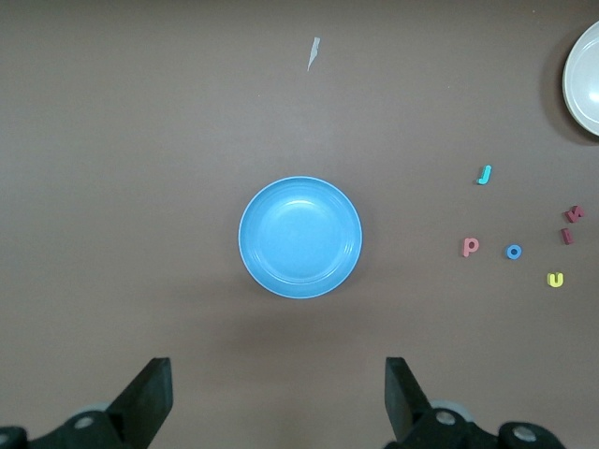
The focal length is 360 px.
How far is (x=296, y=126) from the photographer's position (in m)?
0.586

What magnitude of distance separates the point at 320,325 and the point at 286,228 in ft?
0.578

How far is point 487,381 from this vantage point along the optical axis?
25.28 inches

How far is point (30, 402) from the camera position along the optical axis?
2.020 feet

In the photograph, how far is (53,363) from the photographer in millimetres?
611

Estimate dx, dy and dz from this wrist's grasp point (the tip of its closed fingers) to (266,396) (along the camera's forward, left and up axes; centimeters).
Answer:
(46.5, 5.3, -23.0)

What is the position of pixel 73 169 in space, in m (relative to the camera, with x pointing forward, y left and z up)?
(0.580, 0.369, 0.095)

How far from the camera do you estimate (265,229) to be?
1.944ft

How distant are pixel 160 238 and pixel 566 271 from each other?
0.699 m

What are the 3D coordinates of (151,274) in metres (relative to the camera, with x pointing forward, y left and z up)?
(0.601, 0.252, -0.076)

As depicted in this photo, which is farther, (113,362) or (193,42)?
(113,362)

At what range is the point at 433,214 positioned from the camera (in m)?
0.609

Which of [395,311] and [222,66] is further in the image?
[395,311]

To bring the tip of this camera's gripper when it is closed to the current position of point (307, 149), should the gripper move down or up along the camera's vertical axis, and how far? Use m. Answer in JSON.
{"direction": "up", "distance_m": 0.191}

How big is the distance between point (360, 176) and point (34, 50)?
54.8 centimetres

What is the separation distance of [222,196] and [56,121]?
0.941ft

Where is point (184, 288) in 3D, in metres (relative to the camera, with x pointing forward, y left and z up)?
(0.606, 0.197, -0.100)

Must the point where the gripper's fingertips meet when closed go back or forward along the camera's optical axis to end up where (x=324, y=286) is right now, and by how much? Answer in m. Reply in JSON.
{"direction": "forward", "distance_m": 0.430}

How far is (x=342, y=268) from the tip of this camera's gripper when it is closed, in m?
0.435

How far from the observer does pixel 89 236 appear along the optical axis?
591 millimetres

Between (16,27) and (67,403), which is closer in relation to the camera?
(16,27)

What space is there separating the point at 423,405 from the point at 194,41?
0.609 meters

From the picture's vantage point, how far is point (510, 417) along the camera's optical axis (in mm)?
651

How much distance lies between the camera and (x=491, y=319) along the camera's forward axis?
631 mm

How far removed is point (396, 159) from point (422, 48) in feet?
0.598
